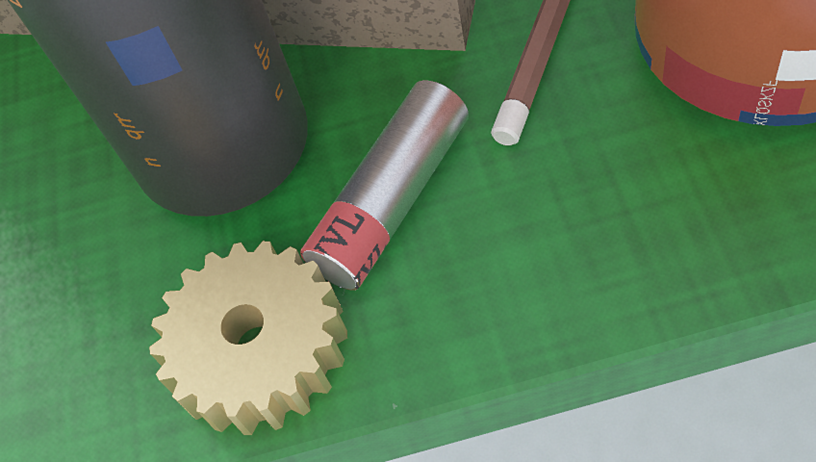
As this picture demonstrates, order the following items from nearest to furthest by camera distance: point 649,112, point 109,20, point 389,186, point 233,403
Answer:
point 109,20
point 233,403
point 389,186
point 649,112

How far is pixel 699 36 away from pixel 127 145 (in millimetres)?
172

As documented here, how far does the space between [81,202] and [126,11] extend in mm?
115

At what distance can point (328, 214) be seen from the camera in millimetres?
288

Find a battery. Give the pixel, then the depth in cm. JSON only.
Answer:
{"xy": [386, 185], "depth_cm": 28.9}

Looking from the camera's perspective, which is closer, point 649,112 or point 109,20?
point 109,20

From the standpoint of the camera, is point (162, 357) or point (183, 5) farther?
point (162, 357)

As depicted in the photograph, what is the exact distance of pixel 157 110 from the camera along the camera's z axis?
0.264 m

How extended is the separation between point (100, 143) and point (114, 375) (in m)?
0.093

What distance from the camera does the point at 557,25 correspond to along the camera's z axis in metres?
0.329

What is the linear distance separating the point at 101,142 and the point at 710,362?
0.726 feet

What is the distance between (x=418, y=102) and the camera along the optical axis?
302mm

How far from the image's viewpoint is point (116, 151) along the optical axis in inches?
11.62

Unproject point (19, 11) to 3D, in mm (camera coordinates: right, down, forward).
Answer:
(-98, -56, 240)

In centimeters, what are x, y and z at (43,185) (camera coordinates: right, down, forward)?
(-12.9, -1.6, 33.6)

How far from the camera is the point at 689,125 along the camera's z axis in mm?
306

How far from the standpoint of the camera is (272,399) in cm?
26.6

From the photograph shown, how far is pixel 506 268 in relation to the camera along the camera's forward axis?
0.290 m
